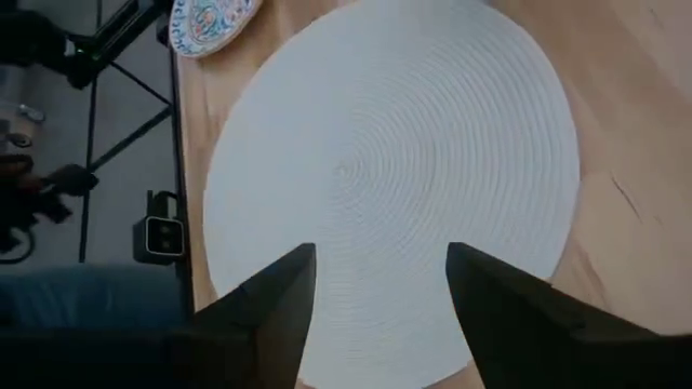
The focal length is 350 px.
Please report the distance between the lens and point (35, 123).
Roughly 295.3 centimetres.

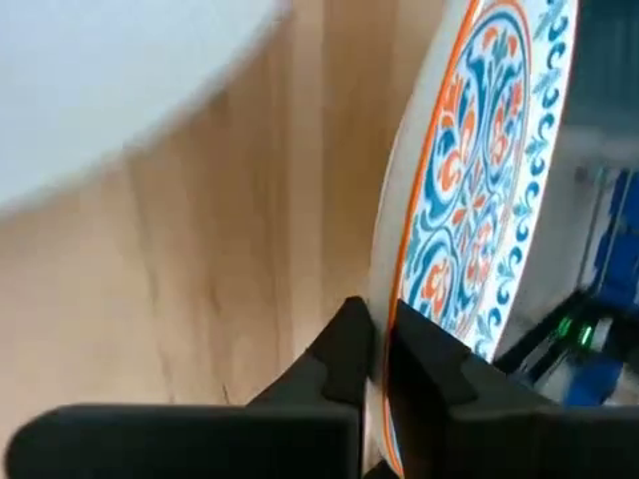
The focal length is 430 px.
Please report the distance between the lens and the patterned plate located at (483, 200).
Roughly 17.2 centimetres.

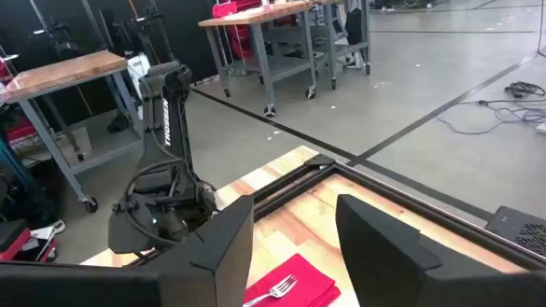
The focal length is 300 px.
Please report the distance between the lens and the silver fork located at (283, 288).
Roughly 51.9 centimetres.

